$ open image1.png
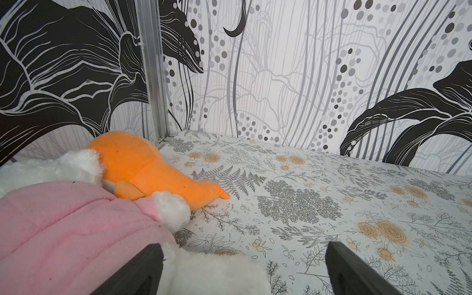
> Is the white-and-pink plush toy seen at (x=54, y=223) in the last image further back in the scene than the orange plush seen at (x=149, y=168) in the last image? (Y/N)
N
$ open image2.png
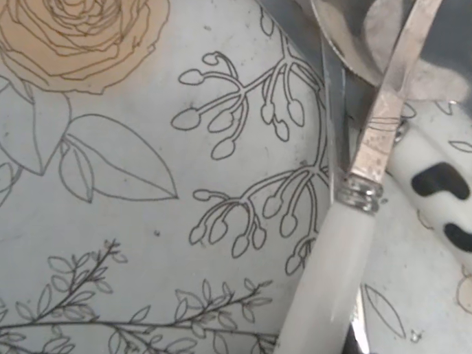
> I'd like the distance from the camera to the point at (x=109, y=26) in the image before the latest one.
351 millimetres
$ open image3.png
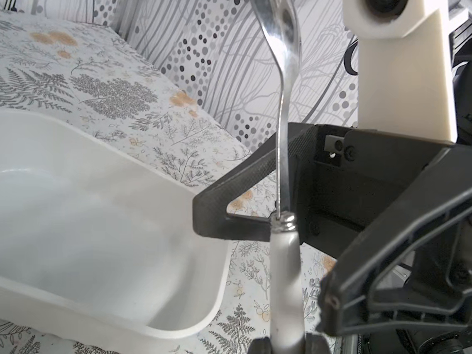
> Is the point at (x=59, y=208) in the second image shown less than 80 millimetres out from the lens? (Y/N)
N
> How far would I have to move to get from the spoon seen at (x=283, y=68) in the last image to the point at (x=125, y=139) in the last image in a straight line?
401 millimetres
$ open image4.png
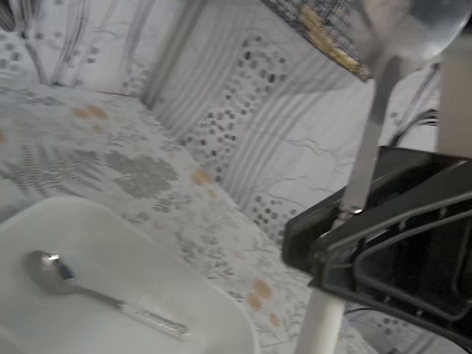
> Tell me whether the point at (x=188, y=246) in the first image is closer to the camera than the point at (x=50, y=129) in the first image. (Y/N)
Y
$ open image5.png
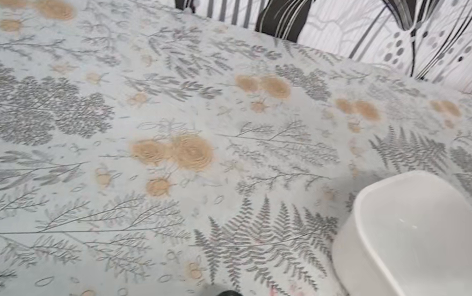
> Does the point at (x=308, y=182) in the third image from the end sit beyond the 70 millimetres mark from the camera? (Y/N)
Y
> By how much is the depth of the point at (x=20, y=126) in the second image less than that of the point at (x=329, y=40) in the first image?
296 millimetres
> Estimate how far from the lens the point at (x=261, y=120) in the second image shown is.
100 millimetres
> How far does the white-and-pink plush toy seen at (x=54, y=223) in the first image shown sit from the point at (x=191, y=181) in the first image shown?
155 millimetres
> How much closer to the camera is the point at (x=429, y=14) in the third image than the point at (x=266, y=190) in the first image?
246 millimetres
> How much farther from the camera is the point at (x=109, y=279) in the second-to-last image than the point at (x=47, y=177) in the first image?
195 millimetres
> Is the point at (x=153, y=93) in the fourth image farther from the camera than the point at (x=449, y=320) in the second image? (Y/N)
Y
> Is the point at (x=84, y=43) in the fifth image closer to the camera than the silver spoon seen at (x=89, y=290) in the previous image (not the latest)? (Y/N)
N
